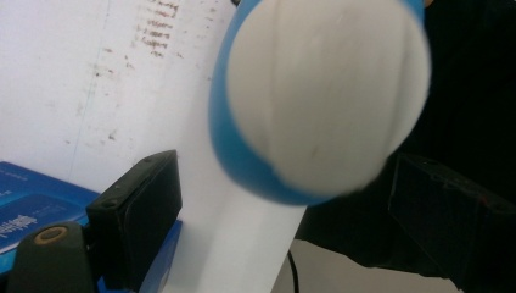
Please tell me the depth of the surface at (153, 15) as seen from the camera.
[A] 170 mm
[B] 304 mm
B
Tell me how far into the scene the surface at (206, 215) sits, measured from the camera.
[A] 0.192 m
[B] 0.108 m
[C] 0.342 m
C
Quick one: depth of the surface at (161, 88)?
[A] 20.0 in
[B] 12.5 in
B
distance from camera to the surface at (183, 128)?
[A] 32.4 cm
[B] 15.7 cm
A
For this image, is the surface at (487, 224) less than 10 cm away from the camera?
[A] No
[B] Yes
B
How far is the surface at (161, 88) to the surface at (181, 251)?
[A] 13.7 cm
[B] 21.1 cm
B
